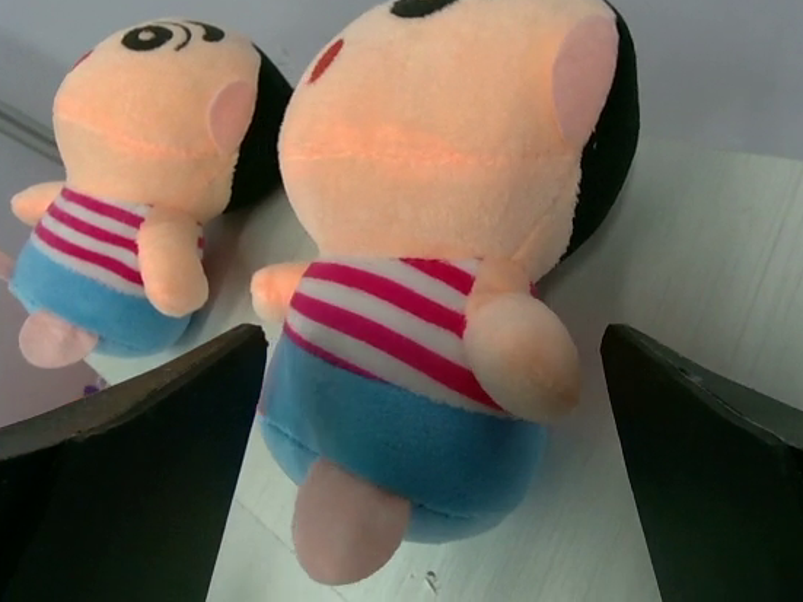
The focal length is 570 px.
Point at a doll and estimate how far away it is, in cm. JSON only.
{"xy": [166, 114], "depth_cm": 23.6}
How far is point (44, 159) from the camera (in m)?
0.82
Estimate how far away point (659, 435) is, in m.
0.11
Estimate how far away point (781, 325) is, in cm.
17.0
